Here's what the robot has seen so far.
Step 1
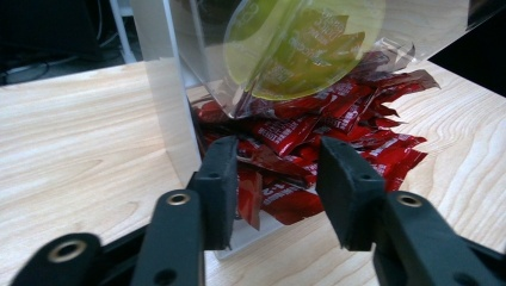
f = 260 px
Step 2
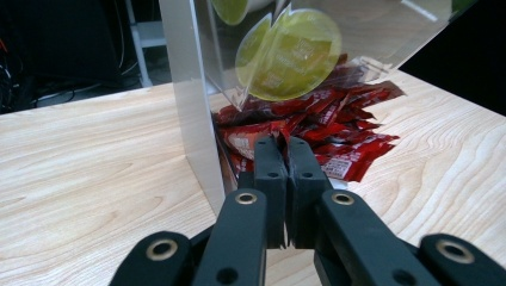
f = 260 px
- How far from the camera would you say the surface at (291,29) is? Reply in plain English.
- It's about 11.0 centimeters away.
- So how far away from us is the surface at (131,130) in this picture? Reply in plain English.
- It's 33.6 centimeters away.
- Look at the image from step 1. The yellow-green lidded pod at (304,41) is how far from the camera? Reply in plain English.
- Estimated at 8.2 centimeters.
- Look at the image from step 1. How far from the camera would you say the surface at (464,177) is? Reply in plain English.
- Around 26.5 centimeters.
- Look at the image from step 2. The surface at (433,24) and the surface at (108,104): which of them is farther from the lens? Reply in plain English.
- That's the surface at (108,104).
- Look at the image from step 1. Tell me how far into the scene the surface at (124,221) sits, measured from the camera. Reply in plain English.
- Maybe 20.3 centimeters.
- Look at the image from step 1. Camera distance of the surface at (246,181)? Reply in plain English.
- Maybe 11.9 centimeters.
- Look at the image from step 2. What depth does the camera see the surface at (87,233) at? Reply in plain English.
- Roughly 22.4 centimeters from the viewpoint.
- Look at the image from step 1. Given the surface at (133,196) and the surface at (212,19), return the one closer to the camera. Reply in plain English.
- I'd say the surface at (212,19).
